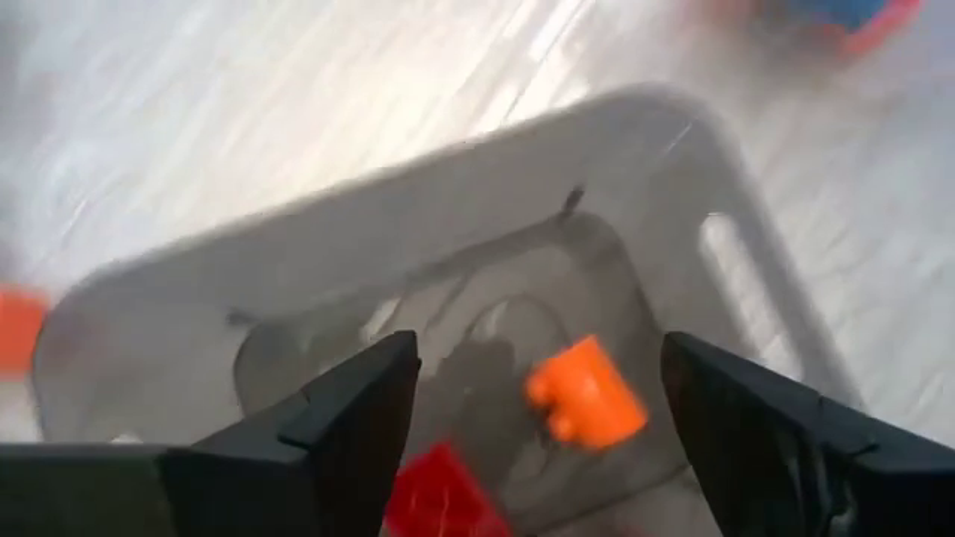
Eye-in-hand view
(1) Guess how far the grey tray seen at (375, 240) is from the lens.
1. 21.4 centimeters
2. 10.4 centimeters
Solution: 1. 21.4 centimeters
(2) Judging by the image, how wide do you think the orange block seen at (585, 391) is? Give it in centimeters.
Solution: 3.1 centimeters.
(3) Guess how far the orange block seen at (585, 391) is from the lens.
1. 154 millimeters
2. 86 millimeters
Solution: 1. 154 millimeters
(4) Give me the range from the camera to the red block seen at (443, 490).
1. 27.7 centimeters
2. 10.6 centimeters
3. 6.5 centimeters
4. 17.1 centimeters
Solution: 4. 17.1 centimeters
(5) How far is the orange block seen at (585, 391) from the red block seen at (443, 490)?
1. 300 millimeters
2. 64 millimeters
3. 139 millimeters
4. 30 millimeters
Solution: 2. 64 millimeters
